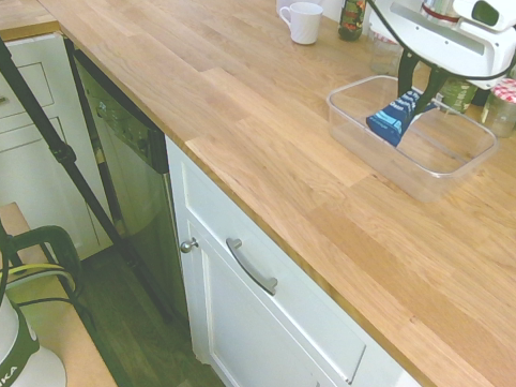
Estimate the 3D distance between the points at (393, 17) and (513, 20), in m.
0.16
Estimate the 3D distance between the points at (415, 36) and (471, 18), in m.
0.09
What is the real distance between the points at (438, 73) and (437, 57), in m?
0.03
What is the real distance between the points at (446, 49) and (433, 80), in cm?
5.3
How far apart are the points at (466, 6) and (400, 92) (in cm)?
17.1
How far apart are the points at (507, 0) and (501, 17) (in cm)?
3.4
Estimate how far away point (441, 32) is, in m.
0.54
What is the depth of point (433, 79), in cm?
57.9
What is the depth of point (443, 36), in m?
0.54
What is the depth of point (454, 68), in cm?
54.2
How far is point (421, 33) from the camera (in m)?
0.56
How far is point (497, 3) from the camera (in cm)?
46.9
